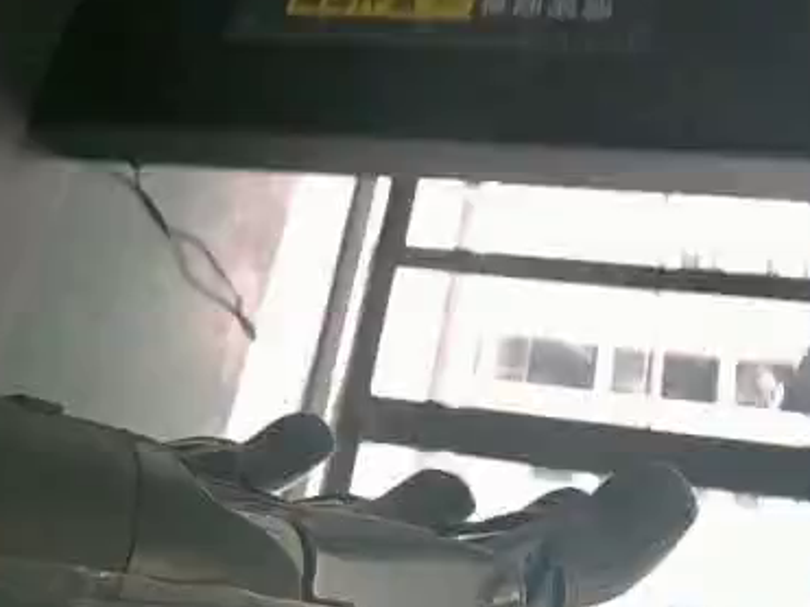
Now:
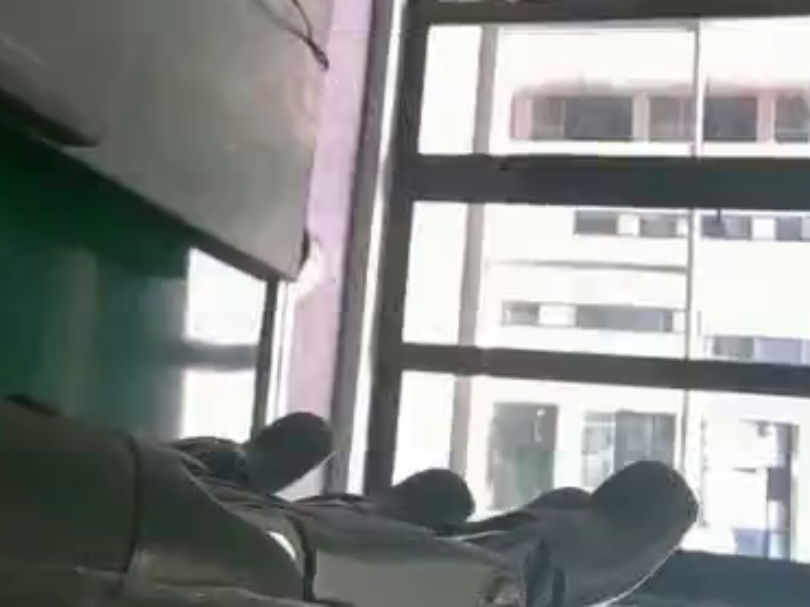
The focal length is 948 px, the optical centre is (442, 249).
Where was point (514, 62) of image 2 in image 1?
[479, 307]
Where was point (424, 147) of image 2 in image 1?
[377, 388]
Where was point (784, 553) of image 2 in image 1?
out of view
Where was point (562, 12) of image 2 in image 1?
[529, 269]
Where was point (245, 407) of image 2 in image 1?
out of view
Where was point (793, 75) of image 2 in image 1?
[750, 354]
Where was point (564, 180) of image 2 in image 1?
[517, 432]
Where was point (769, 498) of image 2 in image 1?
out of view
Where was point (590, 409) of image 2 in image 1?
out of view
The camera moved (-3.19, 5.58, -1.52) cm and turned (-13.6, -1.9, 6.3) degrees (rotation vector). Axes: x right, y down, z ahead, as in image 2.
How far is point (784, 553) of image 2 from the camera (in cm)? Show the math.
Same point in image 1: out of view, so can't triangulate
Estimated depth ~ 254.9 cm
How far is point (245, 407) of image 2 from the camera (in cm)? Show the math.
Same point in image 1: out of view, so can't triangulate
Estimated depth ~ 82.3 cm
